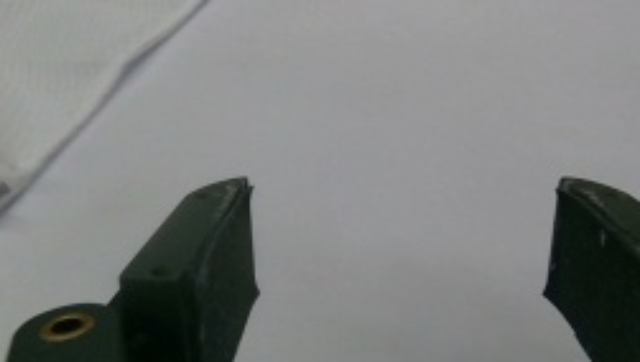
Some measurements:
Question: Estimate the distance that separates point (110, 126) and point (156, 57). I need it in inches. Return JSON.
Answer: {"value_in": 2.8}

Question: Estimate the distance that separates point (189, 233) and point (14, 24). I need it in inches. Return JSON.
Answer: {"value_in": 15.8}

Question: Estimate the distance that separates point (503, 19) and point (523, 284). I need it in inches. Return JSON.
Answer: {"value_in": 7.4}

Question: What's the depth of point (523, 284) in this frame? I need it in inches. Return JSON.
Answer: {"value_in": 6.9}

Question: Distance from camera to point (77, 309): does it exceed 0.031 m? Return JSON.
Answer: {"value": true}

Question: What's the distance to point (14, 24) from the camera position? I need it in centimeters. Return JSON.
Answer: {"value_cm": 41.4}

